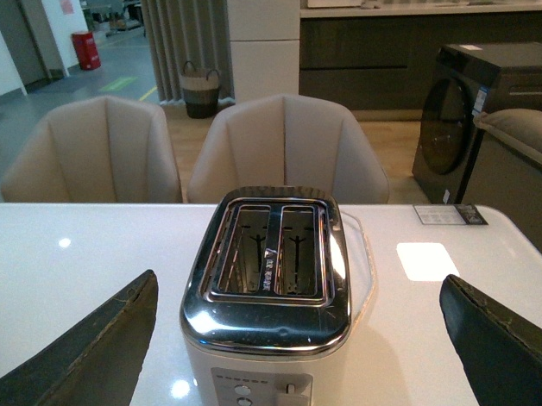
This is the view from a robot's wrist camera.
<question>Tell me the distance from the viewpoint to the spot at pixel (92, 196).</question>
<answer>The spot at pixel (92, 196) sits 1006 mm from the camera.</answer>
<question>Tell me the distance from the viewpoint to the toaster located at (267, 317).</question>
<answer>The toaster located at (267, 317) sits 285 mm from the camera.</answer>
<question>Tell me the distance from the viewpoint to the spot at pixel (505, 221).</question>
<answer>The spot at pixel (505, 221) sits 724 mm from the camera.</answer>
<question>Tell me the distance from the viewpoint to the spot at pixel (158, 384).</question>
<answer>The spot at pixel (158, 384) sits 428 mm from the camera.</answer>
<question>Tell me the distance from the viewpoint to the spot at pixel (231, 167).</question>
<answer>The spot at pixel (231, 167) sits 891 mm from the camera.</answer>
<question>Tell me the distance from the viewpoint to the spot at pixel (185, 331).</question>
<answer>The spot at pixel (185, 331) sits 284 mm from the camera.</answer>
